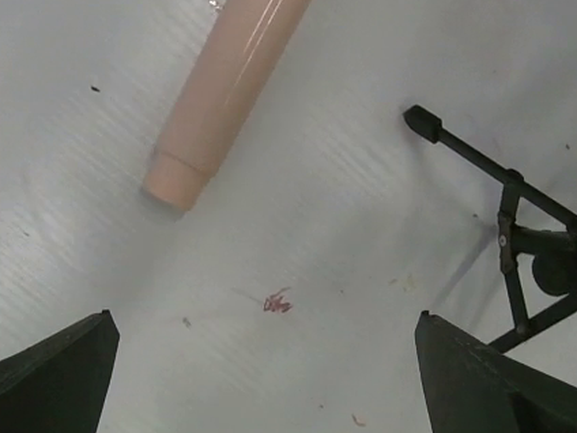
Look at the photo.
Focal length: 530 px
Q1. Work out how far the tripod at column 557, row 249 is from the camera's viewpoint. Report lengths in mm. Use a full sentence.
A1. Measured from the camera, the tripod at column 557, row 249 is 243 millimetres away.

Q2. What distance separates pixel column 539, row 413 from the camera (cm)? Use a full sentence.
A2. Measured from the camera, pixel column 539, row 413 is 7.8 centimetres away.

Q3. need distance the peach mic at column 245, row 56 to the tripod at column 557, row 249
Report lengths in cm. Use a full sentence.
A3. Taking depth into account, the peach mic at column 245, row 56 and the tripod at column 557, row 249 are 16.7 centimetres apart.

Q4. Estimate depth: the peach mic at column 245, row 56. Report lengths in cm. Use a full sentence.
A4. The camera is separated from the peach mic at column 245, row 56 by 24.5 centimetres.

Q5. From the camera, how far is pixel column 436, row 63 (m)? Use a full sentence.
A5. The distance from the camera to pixel column 436, row 63 is 0.300 metres.

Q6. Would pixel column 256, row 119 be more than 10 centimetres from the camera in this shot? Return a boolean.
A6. true

